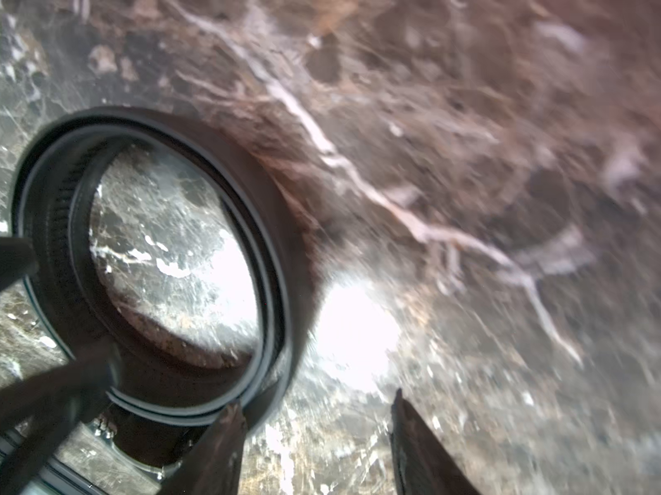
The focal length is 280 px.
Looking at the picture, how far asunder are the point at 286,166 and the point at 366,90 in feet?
0.146

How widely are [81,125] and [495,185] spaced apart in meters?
0.171

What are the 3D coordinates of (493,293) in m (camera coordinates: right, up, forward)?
(0.071, -0.019, 0.126)

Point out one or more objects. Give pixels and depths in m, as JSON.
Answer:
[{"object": "coil", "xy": [154, 265], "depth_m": 0.159}]

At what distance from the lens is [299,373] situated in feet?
0.525

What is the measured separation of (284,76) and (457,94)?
0.227 feet

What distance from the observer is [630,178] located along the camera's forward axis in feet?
0.350

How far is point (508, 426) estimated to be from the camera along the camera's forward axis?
0.142m

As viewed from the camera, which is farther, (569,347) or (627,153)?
(569,347)

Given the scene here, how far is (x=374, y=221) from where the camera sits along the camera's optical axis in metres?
0.128

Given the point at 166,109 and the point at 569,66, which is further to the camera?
the point at 166,109

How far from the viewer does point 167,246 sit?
0.504 ft

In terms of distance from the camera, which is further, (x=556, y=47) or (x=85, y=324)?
(x=85, y=324)

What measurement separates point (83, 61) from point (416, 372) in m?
0.222

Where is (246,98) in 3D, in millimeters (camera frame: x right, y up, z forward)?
(-38, 62, 124)

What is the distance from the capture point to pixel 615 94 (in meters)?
0.101

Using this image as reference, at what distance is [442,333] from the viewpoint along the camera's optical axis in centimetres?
13.6

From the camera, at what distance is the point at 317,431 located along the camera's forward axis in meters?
0.170
